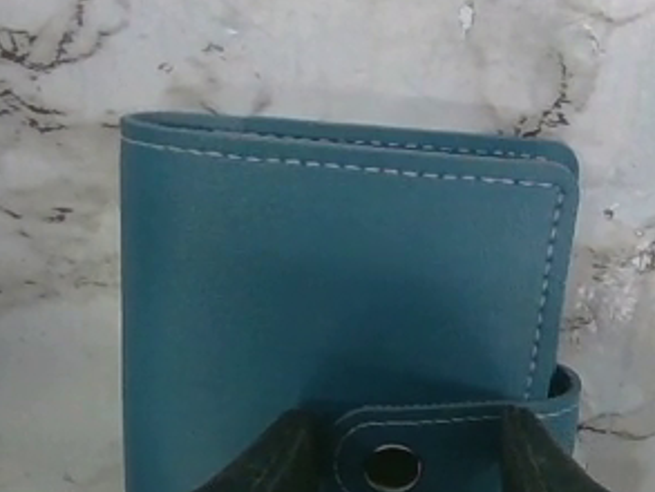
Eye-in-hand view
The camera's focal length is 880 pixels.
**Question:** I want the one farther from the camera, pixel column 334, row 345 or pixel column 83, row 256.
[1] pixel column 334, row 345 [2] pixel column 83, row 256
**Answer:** 2

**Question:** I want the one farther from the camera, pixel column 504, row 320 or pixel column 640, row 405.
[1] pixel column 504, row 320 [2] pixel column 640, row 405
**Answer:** 2

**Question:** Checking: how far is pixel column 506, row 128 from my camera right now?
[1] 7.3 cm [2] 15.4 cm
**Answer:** 2

